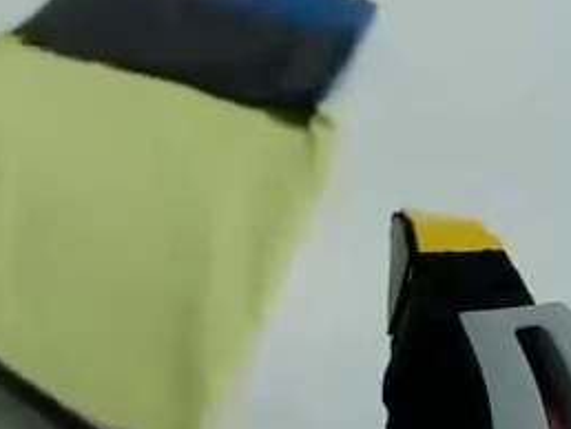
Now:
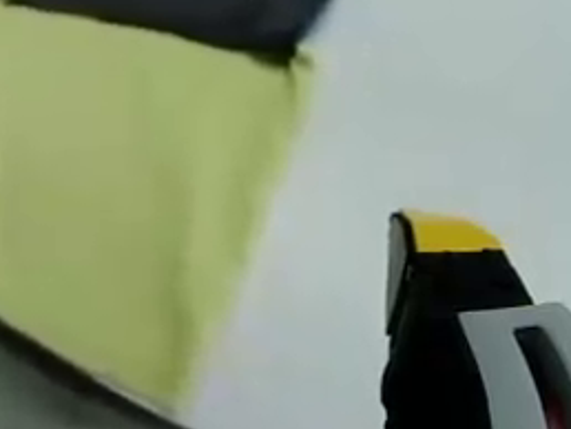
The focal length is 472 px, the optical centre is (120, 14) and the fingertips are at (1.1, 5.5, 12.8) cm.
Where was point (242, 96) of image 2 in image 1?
[261, 153]
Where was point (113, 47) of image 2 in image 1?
[131, 96]
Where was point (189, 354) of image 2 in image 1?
[200, 409]
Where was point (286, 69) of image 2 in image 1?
[306, 128]
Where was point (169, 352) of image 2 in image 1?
[180, 406]
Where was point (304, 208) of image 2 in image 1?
[320, 268]
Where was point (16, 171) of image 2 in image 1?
[31, 213]
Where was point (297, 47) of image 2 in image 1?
[317, 106]
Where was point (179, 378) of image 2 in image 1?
out of view
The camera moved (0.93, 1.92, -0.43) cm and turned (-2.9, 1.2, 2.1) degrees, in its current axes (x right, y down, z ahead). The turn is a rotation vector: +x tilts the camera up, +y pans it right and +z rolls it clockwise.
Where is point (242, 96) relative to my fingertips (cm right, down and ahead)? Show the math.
In image 1: (261, 153)
Lens distortion: too large to triangulate
Depth by eye ≈ 30.8 cm
Right of the camera ≈ 8.2 cm
Down from the camera ≈ 5.5 cm
Offset = (right, down, depth) - fingertips = (8.2, 5.5, 30.8) - (1.1, 5.5, 12.8) = (7.1, 0.0, 18.0) cm
Is that point where the fingertips would close? no
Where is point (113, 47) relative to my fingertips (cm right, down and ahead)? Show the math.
In image 1: (131, 96)
Lens distortion: small
Corrected for the turn = (131, 96) rotated by (2.9, -1.2, -2.1) degrees = (124, 71)
Shift in y = 71 - 47 = 24 px
Pixels from centre = 71 - 14 = 57 px
Depth = (focal length × move down - pixels from centre × move ahead) / shift = (472 × 1.92 - 57 × (-0.43)) / 24 = (906.24 - (-24.51)) / 24 = 930.75 / 24 = 38.8 cm
Right of the camera = (x - centre x) × depth / focal length = (113 - 120) × 38.8 / 472 = -0.6 cm
Down from the camera = (y - centre y) × depth / focal length = (47 - 14) × 38.8 / 472 = 2.7 cm
Offset = (right, down, depth) - fingertips = (-0.6, 2.7, 38.8) - (1.1, 5.5, 12.8) = (-1.7, -2.8, 26.0) cm
Is that point where the fingertips would close? no
